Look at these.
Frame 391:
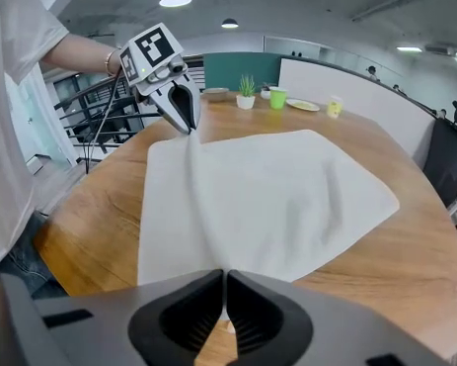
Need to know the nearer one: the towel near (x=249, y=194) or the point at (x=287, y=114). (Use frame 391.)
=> the towel near (x=249, y=194)
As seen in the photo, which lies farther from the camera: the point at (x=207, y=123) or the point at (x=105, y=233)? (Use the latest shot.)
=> the point at (x=207, y=123)
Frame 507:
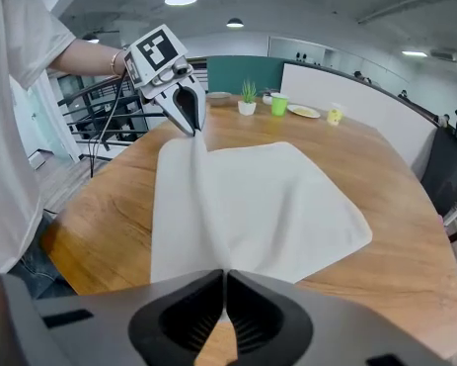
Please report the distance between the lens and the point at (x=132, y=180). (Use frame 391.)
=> 264 millimeters
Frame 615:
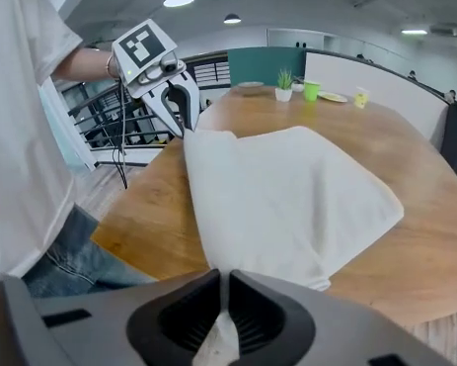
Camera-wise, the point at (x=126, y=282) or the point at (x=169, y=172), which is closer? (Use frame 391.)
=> the point at (x=126, y=282)
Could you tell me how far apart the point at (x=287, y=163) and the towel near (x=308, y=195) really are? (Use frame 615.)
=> 82 millimeters
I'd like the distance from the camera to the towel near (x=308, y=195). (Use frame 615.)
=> 212 millimeters
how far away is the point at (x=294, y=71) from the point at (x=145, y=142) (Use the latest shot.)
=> 2738 millimeters
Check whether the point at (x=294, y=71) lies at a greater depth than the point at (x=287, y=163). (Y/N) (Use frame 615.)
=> Y
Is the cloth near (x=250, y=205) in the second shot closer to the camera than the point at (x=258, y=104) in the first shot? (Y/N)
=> Y
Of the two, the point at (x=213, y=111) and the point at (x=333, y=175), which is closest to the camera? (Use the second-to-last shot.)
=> the point at (x=333, y=175)
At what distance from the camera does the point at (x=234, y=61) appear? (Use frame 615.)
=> 791 millimeters
